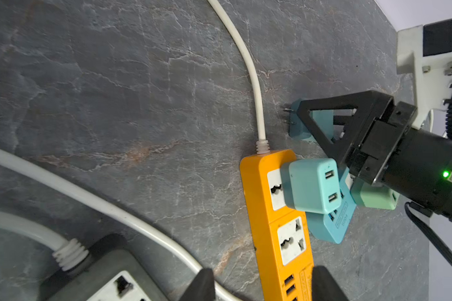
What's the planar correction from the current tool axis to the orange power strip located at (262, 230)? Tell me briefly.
The gripper should go 0.005 metres right and 0.063 metres down.
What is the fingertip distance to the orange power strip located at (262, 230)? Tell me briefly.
Estimated at 0.112 metres.
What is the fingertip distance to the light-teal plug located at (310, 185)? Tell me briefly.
Estimated at 0.099 metres.
